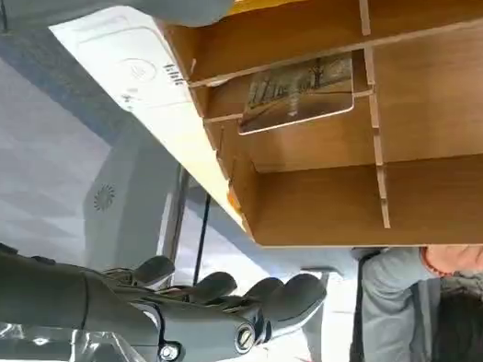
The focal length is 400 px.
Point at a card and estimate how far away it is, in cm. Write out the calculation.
Pixel: (299, 91)
Edges: (245, 104), (351, 80)
Apparent size = √((351 - 245)² + (104 - 80)²) = 109 px
Real size ≈ 5.6 cm
Depth = focal length × real size / apparent size = 400 × 5.6 / 109 = 20.6 cm
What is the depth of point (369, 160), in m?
0.31
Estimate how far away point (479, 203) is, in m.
0.26
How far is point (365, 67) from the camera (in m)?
0.21
